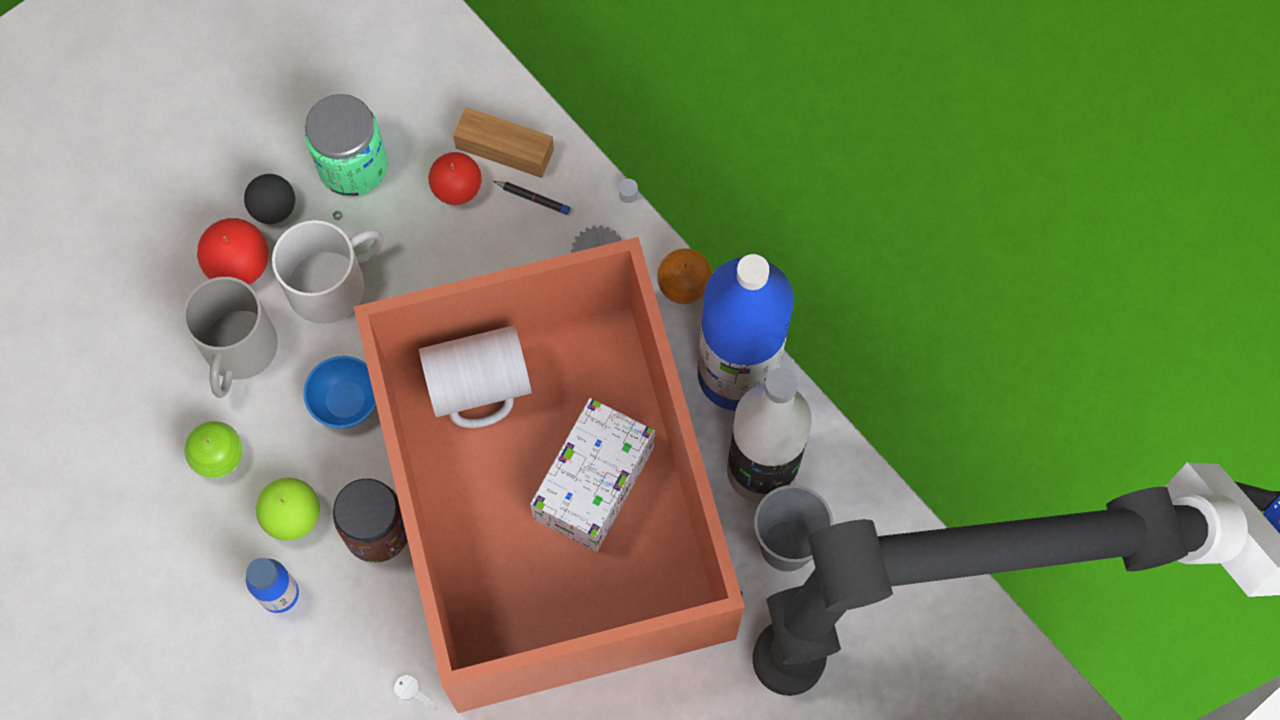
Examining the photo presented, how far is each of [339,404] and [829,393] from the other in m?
0.897

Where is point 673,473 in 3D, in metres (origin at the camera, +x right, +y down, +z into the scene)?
(0.036, 0.122, 2.066)

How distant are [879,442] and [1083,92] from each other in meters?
0.646

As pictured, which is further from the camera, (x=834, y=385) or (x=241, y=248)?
(x=834, y=385)

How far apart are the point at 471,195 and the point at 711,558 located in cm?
51.0

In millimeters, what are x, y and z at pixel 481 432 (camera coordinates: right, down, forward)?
(-172, 79, 2081)

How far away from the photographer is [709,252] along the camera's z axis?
282.6cm

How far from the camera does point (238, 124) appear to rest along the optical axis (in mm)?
2202

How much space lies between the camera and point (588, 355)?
2109mm

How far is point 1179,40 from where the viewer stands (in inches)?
115.72

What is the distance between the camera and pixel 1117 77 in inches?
114.92

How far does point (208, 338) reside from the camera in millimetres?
2114

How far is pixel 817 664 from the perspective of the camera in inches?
77.46

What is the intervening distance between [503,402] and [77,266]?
507 millimetres

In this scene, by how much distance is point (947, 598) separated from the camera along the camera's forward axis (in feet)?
6.644

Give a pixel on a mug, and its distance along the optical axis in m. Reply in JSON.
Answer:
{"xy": [229, 324], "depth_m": 2.119}

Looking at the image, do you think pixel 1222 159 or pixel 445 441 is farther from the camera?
pixel 1222 159

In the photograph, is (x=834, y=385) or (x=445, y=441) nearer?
(x=445, y=441)
